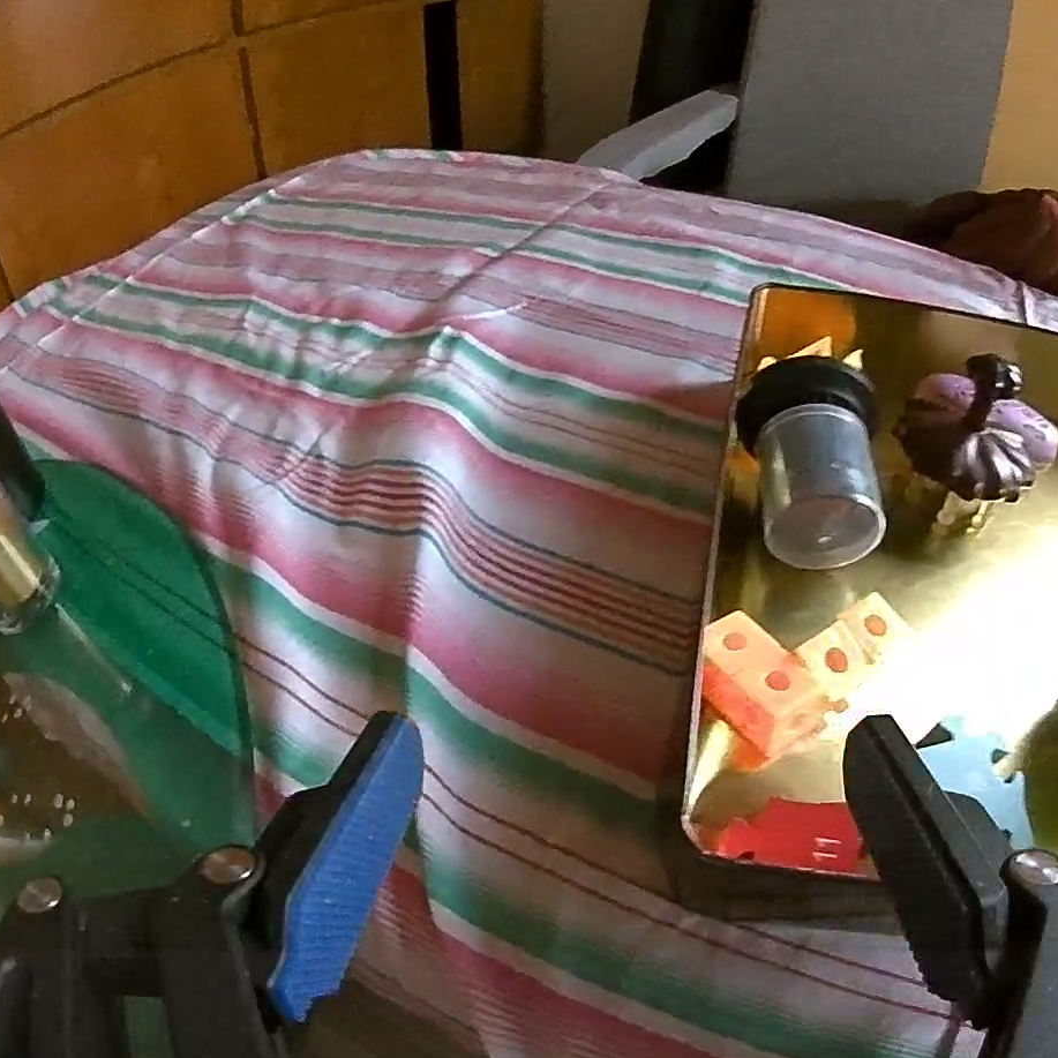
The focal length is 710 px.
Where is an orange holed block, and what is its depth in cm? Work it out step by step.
Location: (753, 683)
Endpoints: (705, 630), (806, 737)
Size in pixels = sqrt((806 - 705)^2 + (737 - 630)^2) = 147 px
True size ≈ 4.4 cm
Distance = focal length * true size / size in pixels = 710 * 4.4 / 147 = 21.3 cm
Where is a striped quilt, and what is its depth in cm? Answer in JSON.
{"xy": [427, 397], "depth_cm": 32.4}
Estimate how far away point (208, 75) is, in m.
0.606
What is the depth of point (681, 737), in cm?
21.8
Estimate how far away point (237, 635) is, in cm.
23.5
